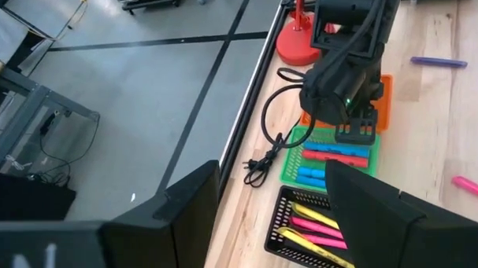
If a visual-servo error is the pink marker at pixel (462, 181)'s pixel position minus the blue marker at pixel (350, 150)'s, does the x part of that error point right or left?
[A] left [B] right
B

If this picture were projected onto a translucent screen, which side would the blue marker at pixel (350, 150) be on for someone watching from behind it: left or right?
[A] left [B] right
A

